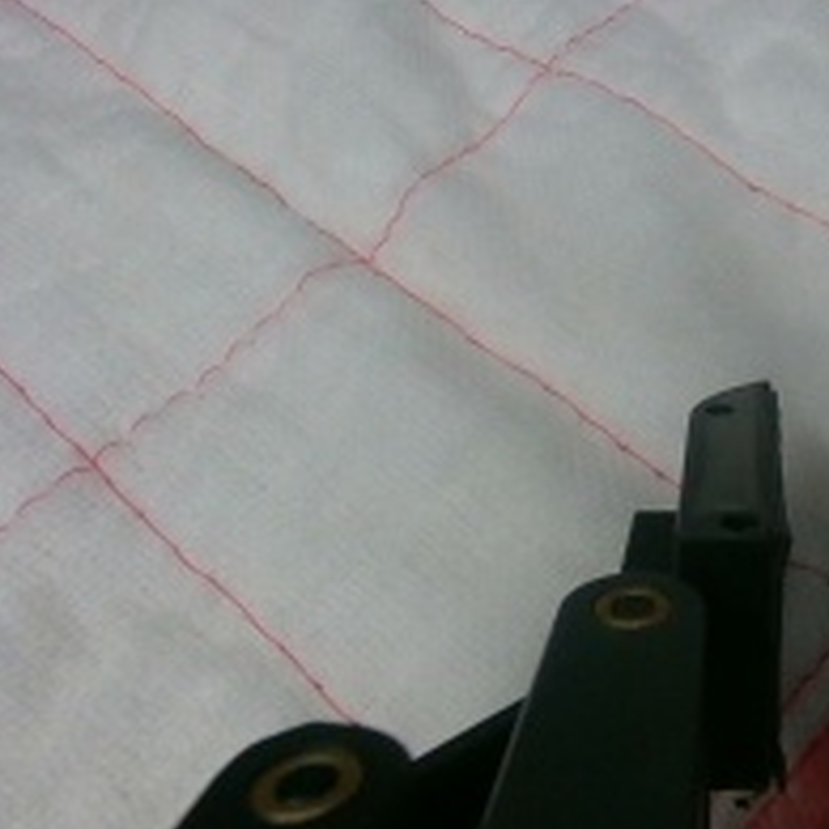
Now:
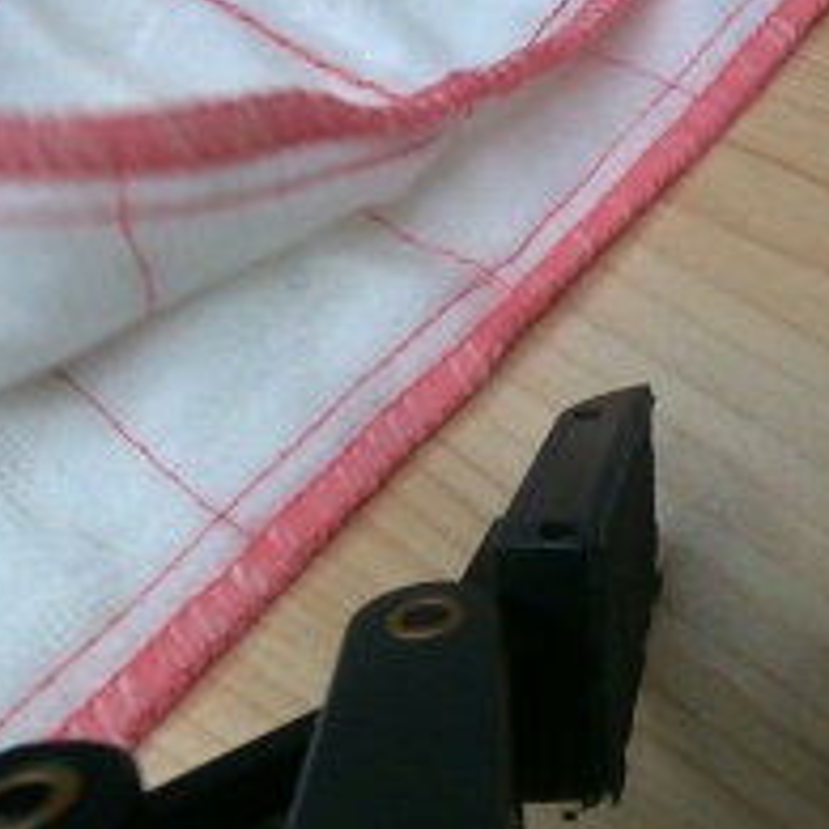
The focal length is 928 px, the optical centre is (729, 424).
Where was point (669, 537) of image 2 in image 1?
on the gripper
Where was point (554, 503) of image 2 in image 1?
on the gripper
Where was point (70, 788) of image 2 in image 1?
on the gripper
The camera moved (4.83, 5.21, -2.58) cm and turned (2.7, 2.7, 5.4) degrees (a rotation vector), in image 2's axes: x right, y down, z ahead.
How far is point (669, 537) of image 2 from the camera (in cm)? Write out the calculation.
Same point in image 1: it moves with the camera, so can't triangulate
Depth by eye ≈ 11.1 cm
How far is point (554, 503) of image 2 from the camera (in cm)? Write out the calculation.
Same point in image 1: it moves with the camera, so can't triangulate
Depth by eye ≈ 6.9 cm
